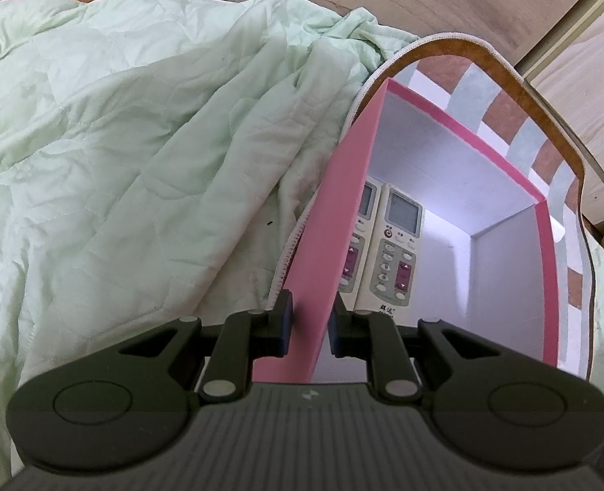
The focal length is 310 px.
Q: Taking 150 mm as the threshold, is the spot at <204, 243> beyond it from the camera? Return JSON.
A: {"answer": true}
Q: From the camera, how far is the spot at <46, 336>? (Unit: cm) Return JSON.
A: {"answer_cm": 15.2}
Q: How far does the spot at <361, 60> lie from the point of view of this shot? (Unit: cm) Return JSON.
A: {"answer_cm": 35.1}
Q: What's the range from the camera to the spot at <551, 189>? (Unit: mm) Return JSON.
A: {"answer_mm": 428}
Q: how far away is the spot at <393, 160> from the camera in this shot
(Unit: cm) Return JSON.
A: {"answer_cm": 27.4}
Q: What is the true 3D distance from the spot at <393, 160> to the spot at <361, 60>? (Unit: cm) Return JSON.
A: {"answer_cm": 17.9}
